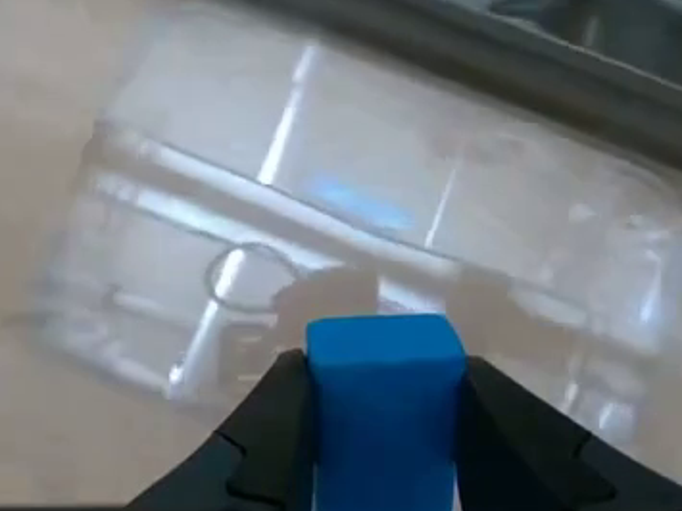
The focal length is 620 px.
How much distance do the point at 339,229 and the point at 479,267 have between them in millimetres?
54

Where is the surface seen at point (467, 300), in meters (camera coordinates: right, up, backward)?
(0.047, -0.017, -0.234)

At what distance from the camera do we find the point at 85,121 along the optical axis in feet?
0.780

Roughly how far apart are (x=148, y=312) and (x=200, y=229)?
37mm

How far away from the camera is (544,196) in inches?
9.30

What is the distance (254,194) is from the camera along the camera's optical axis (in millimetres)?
236

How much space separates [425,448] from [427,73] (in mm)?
172

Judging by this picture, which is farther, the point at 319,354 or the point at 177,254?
the point at 177,254

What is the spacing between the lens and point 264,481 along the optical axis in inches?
2.46

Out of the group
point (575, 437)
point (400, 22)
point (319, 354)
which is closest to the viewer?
point (575, 437)

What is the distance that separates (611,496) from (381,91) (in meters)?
0.198

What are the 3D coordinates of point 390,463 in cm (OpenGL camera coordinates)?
(0.8, -3.4, -9.9)

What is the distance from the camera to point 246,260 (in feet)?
0.769

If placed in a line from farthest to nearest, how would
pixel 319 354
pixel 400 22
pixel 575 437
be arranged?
pixel 400 22, pixel 319 354, pixel 575 437

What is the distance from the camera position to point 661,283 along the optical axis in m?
0.234

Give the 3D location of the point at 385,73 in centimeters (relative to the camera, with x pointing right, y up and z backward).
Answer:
(1.7, 6.9, -23.8)

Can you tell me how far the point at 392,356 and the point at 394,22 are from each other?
166 millimetres

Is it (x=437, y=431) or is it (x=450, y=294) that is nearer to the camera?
(x=437, y=431)

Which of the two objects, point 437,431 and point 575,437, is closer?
point 575,437

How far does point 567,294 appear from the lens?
234mm

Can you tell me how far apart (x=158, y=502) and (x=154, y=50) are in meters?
0.215

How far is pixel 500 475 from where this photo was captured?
0.077 metres

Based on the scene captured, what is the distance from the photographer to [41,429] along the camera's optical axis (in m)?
0.229
